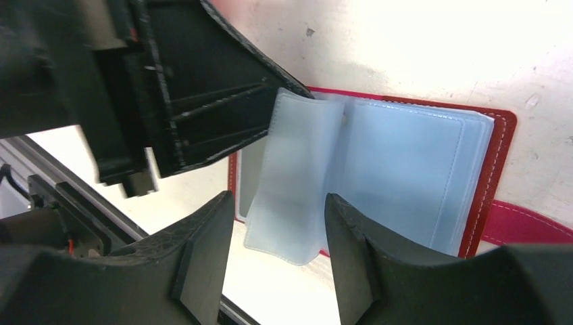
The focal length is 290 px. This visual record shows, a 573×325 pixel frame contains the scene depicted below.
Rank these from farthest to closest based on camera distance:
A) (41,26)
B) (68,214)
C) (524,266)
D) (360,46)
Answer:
1. (68,214)
2. (360,46)
3. (41,26)
4. (524,266)

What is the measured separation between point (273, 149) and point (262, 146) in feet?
0.145

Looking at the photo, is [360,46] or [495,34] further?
[360,46]

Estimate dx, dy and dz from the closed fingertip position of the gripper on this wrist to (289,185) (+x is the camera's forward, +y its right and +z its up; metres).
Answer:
(0.017, 0.006, 0.005)

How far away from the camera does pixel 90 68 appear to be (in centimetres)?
8.1

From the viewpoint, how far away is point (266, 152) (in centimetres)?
16.2

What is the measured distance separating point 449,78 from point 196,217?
128mm

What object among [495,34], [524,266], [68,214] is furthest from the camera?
[68,214]

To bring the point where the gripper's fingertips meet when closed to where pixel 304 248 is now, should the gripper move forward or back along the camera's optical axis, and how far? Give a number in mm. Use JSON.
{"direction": "forward", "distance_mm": 27}

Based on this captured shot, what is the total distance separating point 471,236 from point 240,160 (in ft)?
0.487

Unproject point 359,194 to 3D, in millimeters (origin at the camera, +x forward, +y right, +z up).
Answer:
(167, 43, -19)

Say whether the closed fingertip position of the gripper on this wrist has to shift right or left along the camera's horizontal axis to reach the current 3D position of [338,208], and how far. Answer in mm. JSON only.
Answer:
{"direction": "right", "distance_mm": 25}

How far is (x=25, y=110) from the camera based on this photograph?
0.290 ft

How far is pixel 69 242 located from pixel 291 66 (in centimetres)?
38.7

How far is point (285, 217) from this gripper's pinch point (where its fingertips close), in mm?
28

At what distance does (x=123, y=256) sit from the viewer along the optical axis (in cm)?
6.7

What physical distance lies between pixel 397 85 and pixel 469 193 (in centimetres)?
6.3

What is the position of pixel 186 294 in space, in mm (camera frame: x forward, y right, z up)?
(76, -26, -35)

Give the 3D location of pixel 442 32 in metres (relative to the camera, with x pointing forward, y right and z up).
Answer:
(0.135, 0.073, 0.060)

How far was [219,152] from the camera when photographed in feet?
0.425

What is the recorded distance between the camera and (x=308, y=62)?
172 mm

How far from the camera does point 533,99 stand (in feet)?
0.402

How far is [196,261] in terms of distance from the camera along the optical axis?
85mm

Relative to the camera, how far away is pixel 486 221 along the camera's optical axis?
13.8 cm

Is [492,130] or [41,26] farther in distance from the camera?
[492,130]

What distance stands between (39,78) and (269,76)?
84mm

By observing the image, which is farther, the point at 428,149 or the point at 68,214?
the point at 68,214
